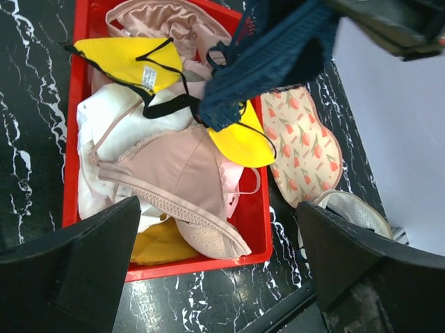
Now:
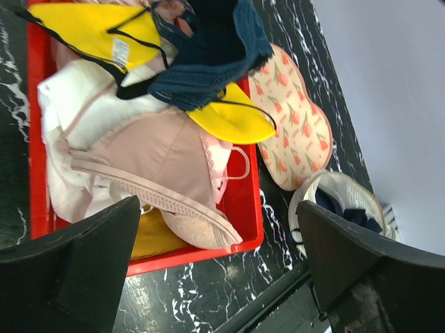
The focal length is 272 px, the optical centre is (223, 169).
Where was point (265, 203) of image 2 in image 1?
[275, 220]
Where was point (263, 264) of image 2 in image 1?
[272, 280]
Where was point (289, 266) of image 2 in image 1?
[298, 284]
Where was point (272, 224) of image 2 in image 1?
[282, 241]
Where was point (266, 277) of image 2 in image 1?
[275, 294]
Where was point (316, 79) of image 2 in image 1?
[327, 103]
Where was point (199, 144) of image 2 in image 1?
[214, 161]
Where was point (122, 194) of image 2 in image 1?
[142, 203]
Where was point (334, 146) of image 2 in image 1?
[345, 168]
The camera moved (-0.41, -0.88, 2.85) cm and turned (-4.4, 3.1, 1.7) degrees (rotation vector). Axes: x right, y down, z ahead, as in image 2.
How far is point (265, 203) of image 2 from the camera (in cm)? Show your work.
In image 1: (275, 220)
Lens distortion: small
Without the rotation = (275, 220) rotated by (4.4, -3.1, -1.7) degrees = (261, 197)
Parallax in y = 197 − 203 = -6 px, too small to triangulate
Depth ≈ 52.9 cm
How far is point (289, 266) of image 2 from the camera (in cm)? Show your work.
In image 1: (298, 284)
Lens distortion: small
Without the rotation = (298, 284) rotated by (4.4, -3.1, -1.7) degrees = (283, 257)
Parallax in y = 257 − 266 = -9 px, too small to triangulate
Depth ≈ 54.2 cm
